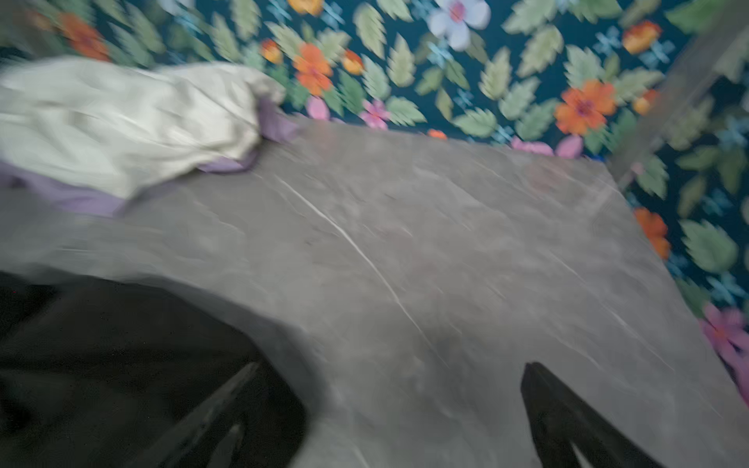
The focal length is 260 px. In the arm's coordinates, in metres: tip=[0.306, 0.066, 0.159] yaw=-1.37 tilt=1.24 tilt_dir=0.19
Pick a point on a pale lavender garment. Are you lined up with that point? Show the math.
Pale lavender garment: pixel (97, 199)
Going straight down, the gripper lands at: (382, 440)
Gap right in the image ≈ -0.363 m
Gap up in the image ≈ 0.227 m
Image right, in the arm's axes = (cos(yaw), sin(yaw)) = (cos(-1.37), sin(-1.37)) = (0.199, -0.980)
Image up, in the arm's axes = (-sin(yaw), cos(yaw)) = (0.980, 0.199)
Move = gap right · image right + gap up · image up = -0.363 · (0.199, -0.980) + 0.227 · (0.980, 0.199) = (0.150, 0.401) m
Goal = tip + move = (0.306, 0.066) + (0.150, 0.401) = (0.456, 0.467) m
Length of the move = √(0.150² + 0.401²) = 0.428 m
Lined up (within 0.02 m)? 0.428 ≥ 0.02, so no
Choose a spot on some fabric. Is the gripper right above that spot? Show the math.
Fabric: pixel (110, 129)
Going straight down, the gripper lands at: (382, 440)
Gap right in the image ≈ -0.341 m
Gap up in the image ≈ 0.279 m
Image right, in the arm's axes = (cos(yaw), sin(yaw)) = (cos(-1.37), sin(-1.37)) = (0.199, -0.980)
Image up, in the arm's axes = (-sin(yaw), cos(yaw)) = (0.980, 0.199)
Move = gap right · image right + gap up · image up = -0.341 · (0.199, -0.980) + 0.279 · (0.980, 0.199) = (0.206, 0.390) m
Goal = tip + move = (0.306, 0.066) + (0.206, 0.390) = (0.512, 0.456) m
Length of the move = √(0.206² + 0.390²) = 0.441 m
Lined up (within 0.02 m)? 0.441 ≥ 0.02, so no
